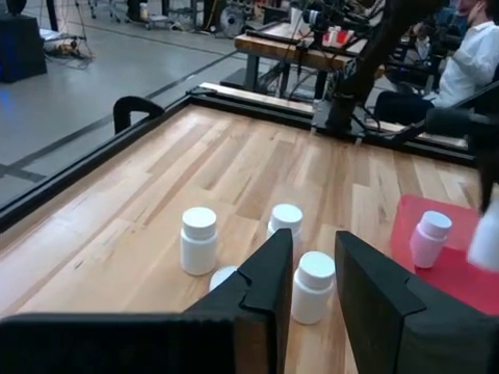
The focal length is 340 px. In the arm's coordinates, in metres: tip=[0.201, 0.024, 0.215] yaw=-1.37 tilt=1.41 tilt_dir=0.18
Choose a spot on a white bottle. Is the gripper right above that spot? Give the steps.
White bottle: pixel (316, 271)
Where the gripper would land: below the image
Error right in the image ≈ 0.042 m
Error up in the image ≈ 0.155 m
Image right, in the arm's axes = (cos(yaw), sin(yaw)) = (cos(-1.37), sin(-1.37)) = (0.199, -0.980)
Image up, in the arm's axes = (-sin(yaw), cos(yaw)) = (0.980, 0.199)
Move = error right × image right + error up × image up = 0.042 × (0.199, -0.980) + 0.155 × (0.980, 0.199) = (0.160, -0.010) m
Goal = tip + move = (0.201, 0.024) + (0.160, -0.010) = (0.361, 0.014) m
Distance to move = √(0.160² + (-0.010)²) = 0.160 m
Lined up (within 0.02 m)? 0.160 ≥ 0.02, so no
